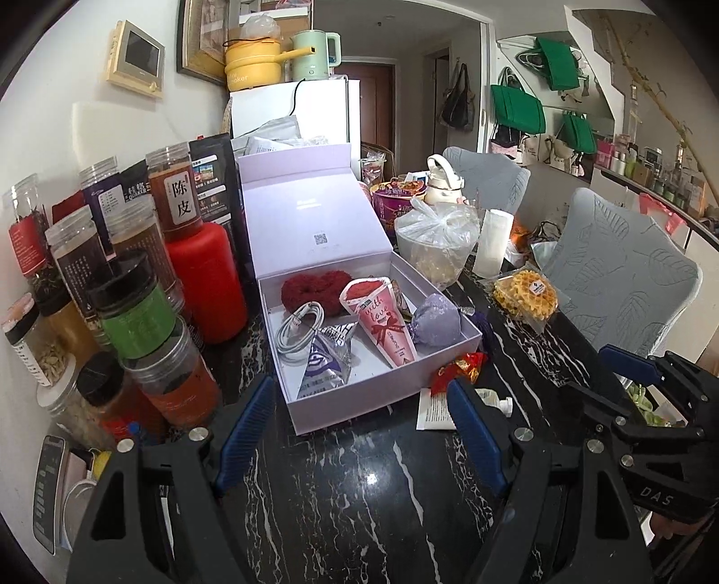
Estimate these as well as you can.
(1) Compute the depth of the silver-purple pouch near 326,364 in camera coordinates.
Solution: 27.9 cm
(2) 70 cm — is the paper roll near 494,243 closer than that to the camera? Answer yes or no.
Solution: yes
(3) The open pale lilac box near 360,404 is how far from the camera?
Solution: 26.4 cm
(4) Seen from the camera, which is farther off, the red bottle near 205,279 or the red scrunchie near 310,288?
Solution: the red scrunchie
(5) What's the z-distance of the purple sachet near 438,319 from the camera?
Solution: 31.6 cm
(6) how far apart the open pale lilac box near 360,404 and the red bottle near 205,279
Solution: 23.3 cm
(7) Depth ordering question: the bagged container near 436,243 in front of the pink cone wrapper near 387,324 relative to the camera? Answer yes or no.
Solution: no
(8) In this picture, how far from the camera is the point at 343,177?
Solution: 50.5 cm
